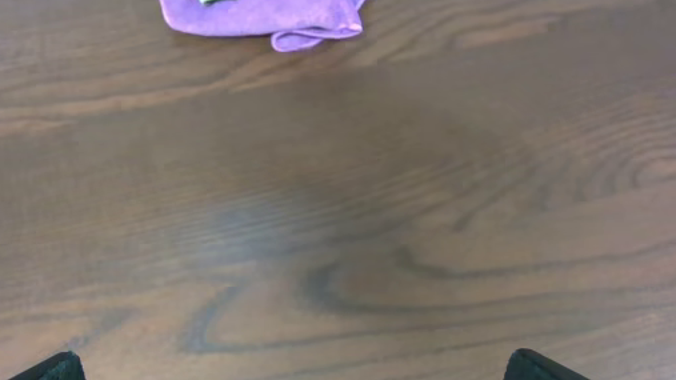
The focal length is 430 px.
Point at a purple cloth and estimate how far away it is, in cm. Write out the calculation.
Location: (306, 15)
Endpoints: (166, 20), (360, 20)
Size in pixels = 360 - 166 = 194 px
True size ≈ 18.3 cm
Distance = focal length * true size / size in pixels = 430 * 18.3 / 194 = 40.6 cm
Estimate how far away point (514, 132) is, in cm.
38.0
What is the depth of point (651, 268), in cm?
33.4
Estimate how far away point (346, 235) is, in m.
0.34
